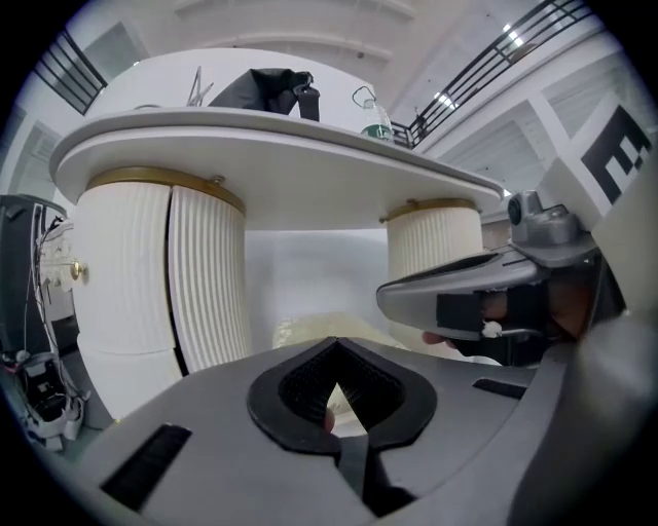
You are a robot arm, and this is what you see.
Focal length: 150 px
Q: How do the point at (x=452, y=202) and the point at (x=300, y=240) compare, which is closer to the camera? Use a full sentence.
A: Between the point at (x=452, y=202) and the point at (x=300, y=240), the lens is nearest to the point at (x=452, y=202).
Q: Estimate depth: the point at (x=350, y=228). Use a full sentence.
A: In this image, the depth of the point at (x=350, y=228) is roughly 67.0 cm.
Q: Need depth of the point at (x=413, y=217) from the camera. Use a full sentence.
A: In camera coordinates, the point at (x=413, y=217) has a depth of 35.8 cm.
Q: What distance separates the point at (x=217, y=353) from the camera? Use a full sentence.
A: In this image, the depth of the point at (x=217, y=353) is roughly 20.3 cm.
